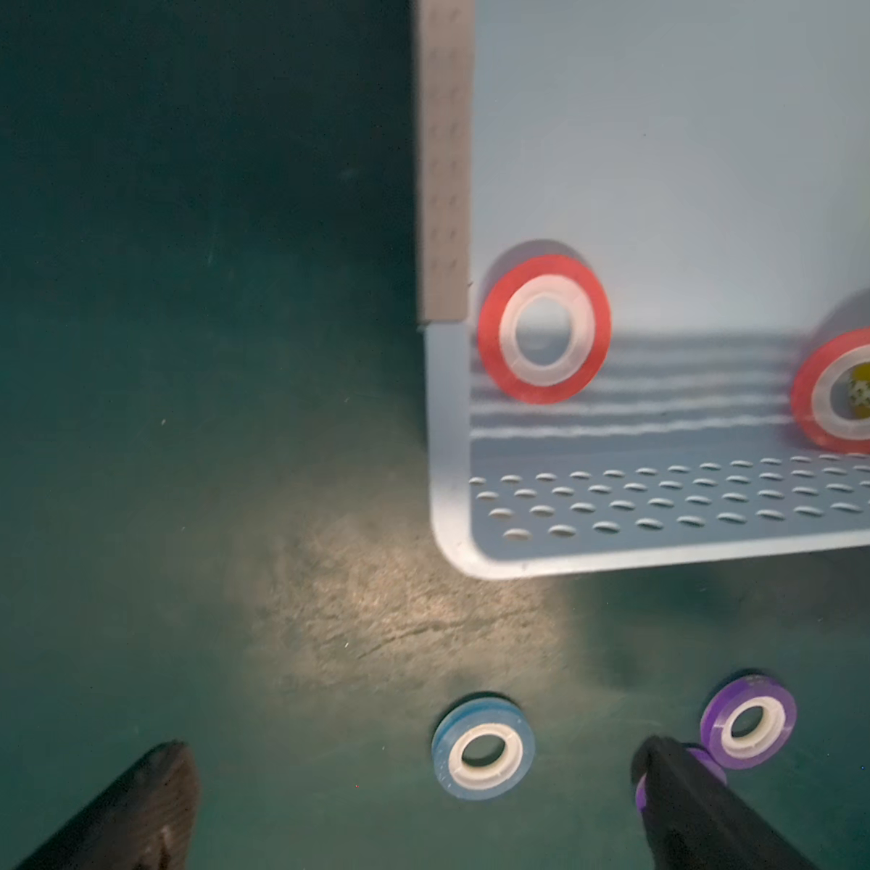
Measure the width of the blue tape roll from the image.
53 mm

Distance of the blue tape roll from the lens?
248 mm

